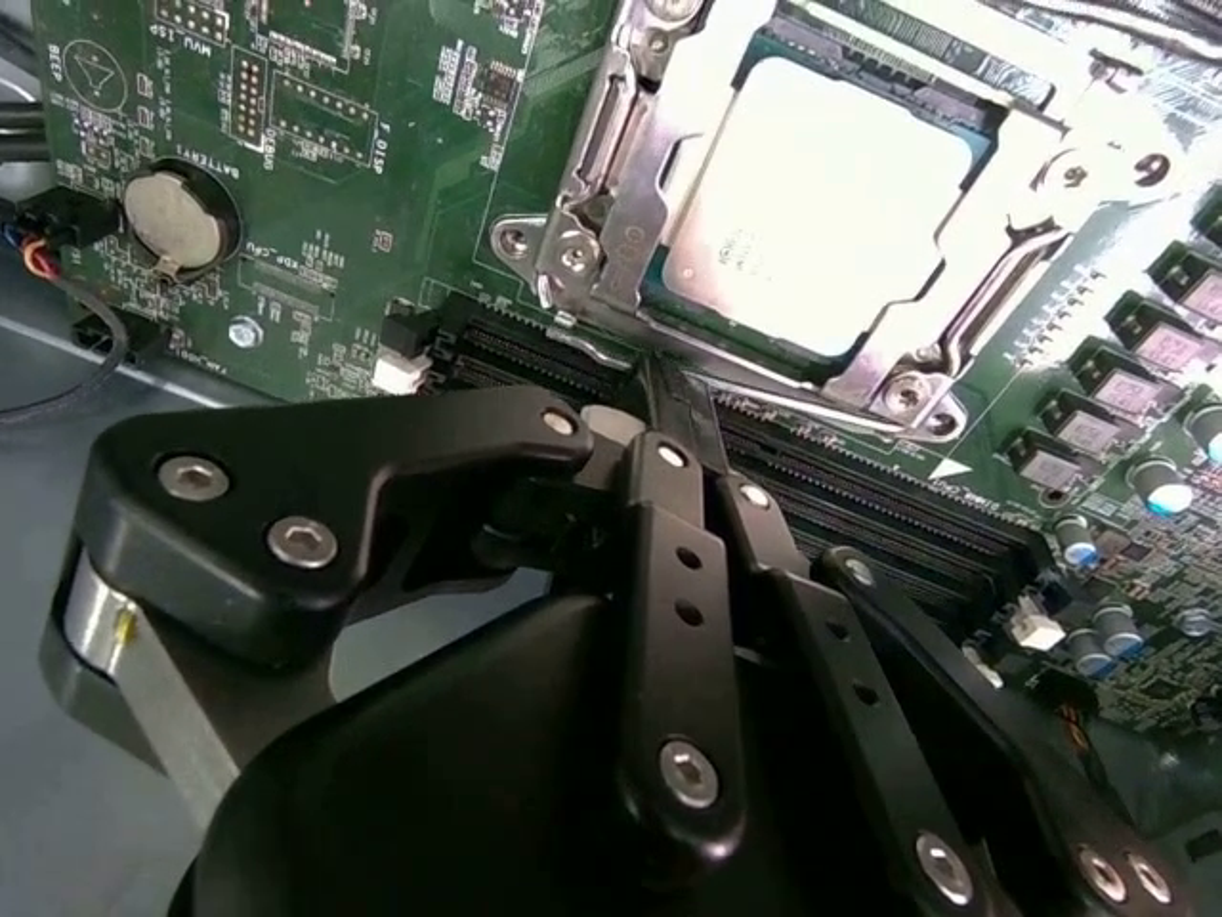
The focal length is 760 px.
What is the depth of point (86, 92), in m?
0.146
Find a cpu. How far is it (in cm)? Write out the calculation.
Position in the image: (841, 191)
Edge pixels: (763, 331), (876, 96)
Span in the image = sqrt((876 - 763)^2 + (331 - 96)^2) = 261 px
Actual span ≈ 4.3 cm
Depth = focal length * actual span / span in the image = 760 * 4.3 / 261 = 12.5 cm
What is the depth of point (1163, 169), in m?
0.122
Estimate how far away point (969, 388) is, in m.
0.152
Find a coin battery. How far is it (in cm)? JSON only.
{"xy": [174, 214], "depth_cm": 15.1}
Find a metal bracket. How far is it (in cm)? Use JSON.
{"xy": [594, 172], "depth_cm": 13.2}
